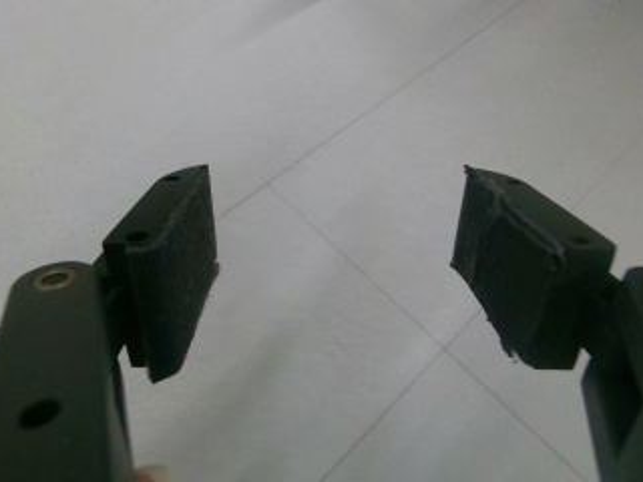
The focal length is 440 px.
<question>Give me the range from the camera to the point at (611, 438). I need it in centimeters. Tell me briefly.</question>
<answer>Approximately 6.8 cm.</answer>
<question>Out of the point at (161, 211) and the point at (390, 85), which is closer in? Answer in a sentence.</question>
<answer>The point at (161, 211) is closest.</answer>
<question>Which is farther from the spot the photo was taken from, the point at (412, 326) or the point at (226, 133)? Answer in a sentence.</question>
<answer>The point at (226, 133) is more distant.</answer>
